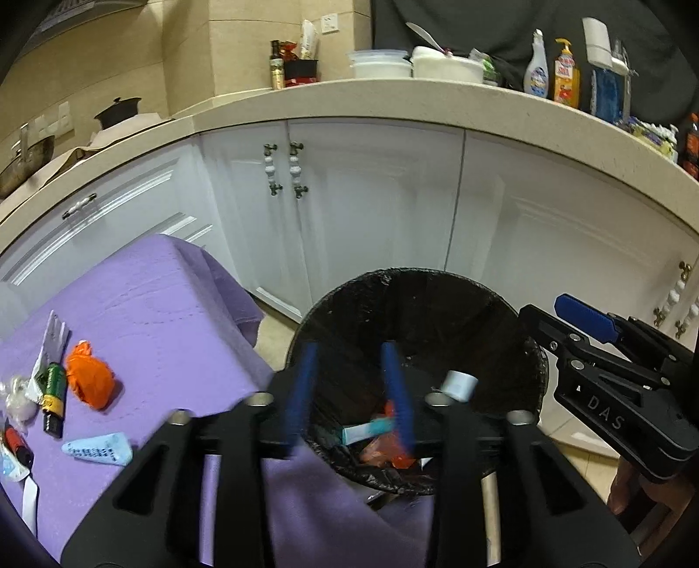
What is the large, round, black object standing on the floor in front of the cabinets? A trash bin
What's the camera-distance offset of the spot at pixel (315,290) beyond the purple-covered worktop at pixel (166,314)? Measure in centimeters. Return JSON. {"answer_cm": 52.2}
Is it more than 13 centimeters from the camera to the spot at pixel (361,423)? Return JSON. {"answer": true}
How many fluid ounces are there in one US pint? 16 fluid ounces
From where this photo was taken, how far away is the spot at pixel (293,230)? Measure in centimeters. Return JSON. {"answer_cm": 63.0}
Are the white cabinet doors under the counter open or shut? The white cabinet doors are shut.
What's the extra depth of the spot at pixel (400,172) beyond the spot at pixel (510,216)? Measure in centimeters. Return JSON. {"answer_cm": 6.8}
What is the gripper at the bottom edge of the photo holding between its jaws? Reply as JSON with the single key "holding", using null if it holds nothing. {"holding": null}
